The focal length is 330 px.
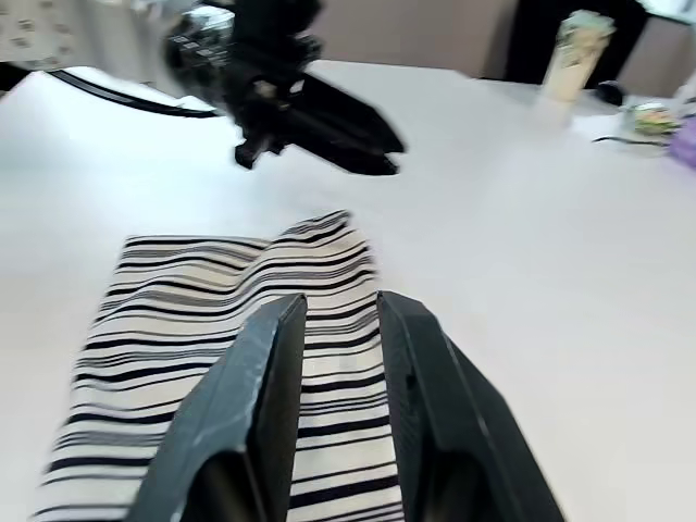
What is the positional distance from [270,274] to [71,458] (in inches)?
5.22

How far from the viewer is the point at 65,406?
0.152 metres

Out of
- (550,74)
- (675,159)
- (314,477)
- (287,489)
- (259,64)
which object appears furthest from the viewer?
(550,74)

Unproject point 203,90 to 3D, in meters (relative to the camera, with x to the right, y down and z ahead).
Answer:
(-0.096, -0.128, 0.222)

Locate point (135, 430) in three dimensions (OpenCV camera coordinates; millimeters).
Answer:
(-94, 67, 148)

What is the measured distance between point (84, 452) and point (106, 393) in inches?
1.10

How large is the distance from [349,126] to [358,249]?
3.43 inches

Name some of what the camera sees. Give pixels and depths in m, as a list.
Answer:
- cup (573, 49): 0.649 m

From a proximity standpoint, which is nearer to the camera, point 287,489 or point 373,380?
point 287,489

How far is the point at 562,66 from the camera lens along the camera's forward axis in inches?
26.61

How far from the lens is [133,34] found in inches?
8.47

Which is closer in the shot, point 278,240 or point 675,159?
point 278,240

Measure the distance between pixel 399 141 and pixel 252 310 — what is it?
13.9cm

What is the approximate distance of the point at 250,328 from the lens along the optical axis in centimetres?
7.4

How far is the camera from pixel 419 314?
76 mm

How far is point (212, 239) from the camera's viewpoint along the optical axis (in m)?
0.249

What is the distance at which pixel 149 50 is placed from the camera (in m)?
0.221

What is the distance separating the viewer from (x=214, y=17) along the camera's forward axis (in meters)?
0.212
